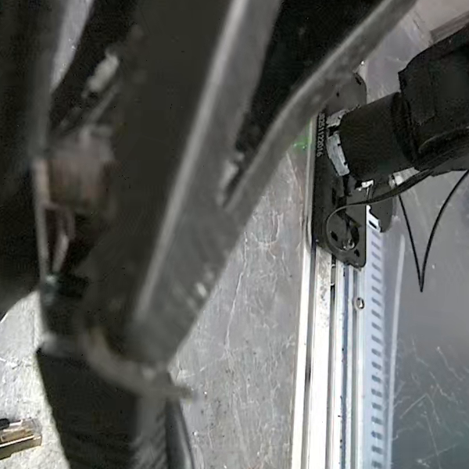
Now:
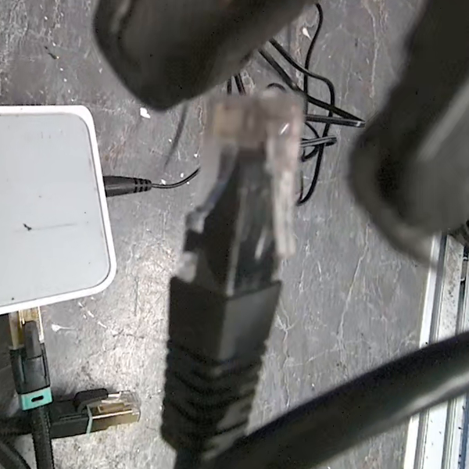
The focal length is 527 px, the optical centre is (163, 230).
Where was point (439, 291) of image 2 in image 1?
[313, 295]
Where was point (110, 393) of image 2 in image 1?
[12, 422]
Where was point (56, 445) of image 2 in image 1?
out of view
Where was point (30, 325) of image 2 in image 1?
out of view
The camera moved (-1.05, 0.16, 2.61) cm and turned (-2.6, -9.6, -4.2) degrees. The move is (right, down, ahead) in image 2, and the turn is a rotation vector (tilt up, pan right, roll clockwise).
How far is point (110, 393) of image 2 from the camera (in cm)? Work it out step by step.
Match in image 1: (12, 422)
Lens distortion: small, but non-square pixels can throw off triangulation
Depth ≈ 22.1 cm
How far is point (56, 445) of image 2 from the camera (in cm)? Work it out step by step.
Match in image 1: out of view, so can't triangulate
Depth ≈ 21.2 cm
